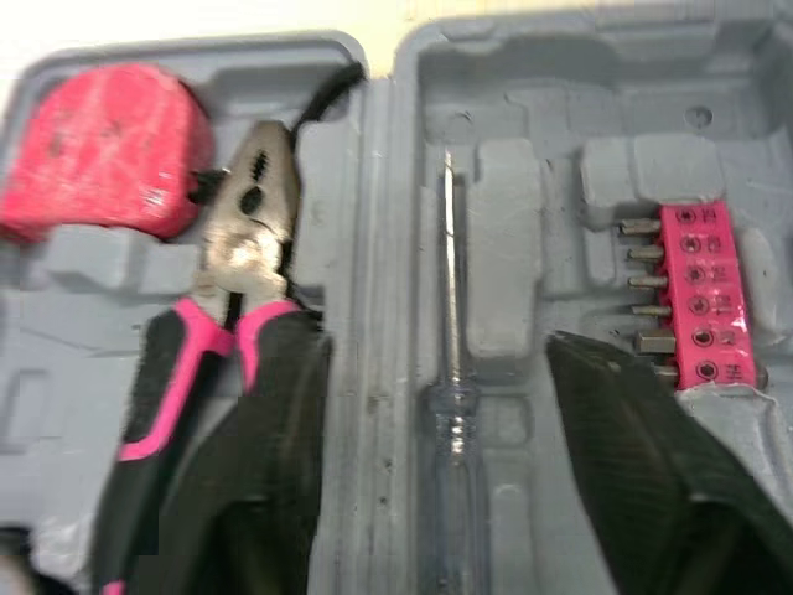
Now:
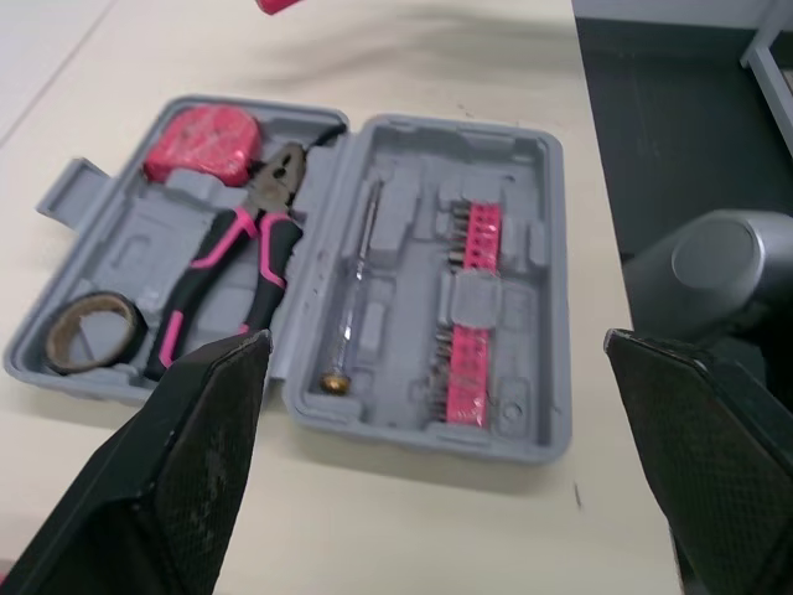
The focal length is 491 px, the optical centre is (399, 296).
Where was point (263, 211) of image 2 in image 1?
[236, 296]
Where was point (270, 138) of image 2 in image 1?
[223, 110]
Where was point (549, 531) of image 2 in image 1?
out of view
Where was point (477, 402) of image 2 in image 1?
out of view
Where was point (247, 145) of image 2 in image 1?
[177, 147]
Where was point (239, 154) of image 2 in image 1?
[165, 173]
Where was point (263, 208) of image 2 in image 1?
[235, 290]
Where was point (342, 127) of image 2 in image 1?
[354, 68]
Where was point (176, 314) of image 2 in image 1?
[112, 585]
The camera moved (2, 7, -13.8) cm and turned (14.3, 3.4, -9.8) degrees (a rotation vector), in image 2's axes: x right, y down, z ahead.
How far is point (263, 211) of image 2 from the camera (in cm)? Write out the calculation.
Match in image 1: (236, 296)
Lens distortion: small
Without the rotation = (236, 296) rotated by (-14.3, -3.4, 9.8) degrees = (190, 390)
Shift in y = 390 − 211 = 179 px
Pixels from centre = 390 − 296 = 94 px
Depth = (focal length × move down − pixels from centre × move ahead) ÷ shift = (491 × 7 − 94 × (-13.8)) ÷ 179 = (3437 − (-1297.2)) ÷ 179 = 4734.2 ÷ 179 = 26.4 cm
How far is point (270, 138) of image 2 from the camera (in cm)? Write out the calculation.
Match in image 1: (223, 110)
Lens distortion: small
Without the rotation = (223, 110) rotated by (-14.3, -3.4, 9.8) degrees = (225, 210)
Shift in y = 210 − 138 = 72 px
Pixels from centre = 210 − 296 = -86 px
Depth = (focal length × move down − pixels from centre × move ahead) ÷ shift = (491 × 7 − (-86) × (-13.8)) ÷ 72 = (3437 − 1186.8) ÷ 72 = 2250.2 ÷ 72 = 31.3 cm
